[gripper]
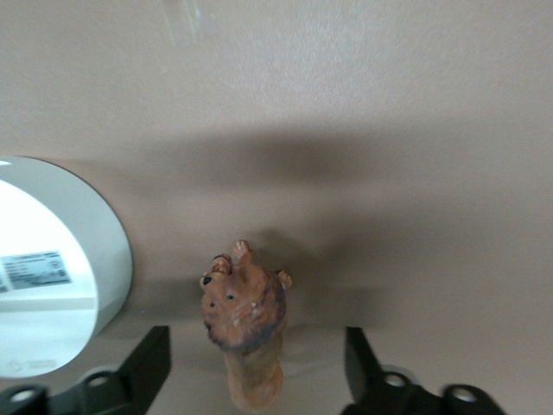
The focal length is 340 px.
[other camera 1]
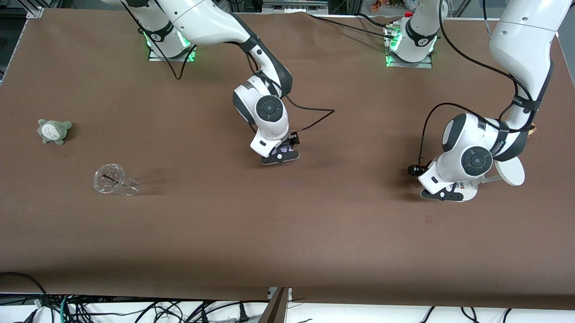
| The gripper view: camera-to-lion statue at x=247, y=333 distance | 120 millimetres. |
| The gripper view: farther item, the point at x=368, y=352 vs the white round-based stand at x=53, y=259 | The white round-based stand at x=53, y=259. |
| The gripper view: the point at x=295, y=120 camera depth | 169 millimetres. |
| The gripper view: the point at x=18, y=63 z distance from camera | 168 millimetres. |
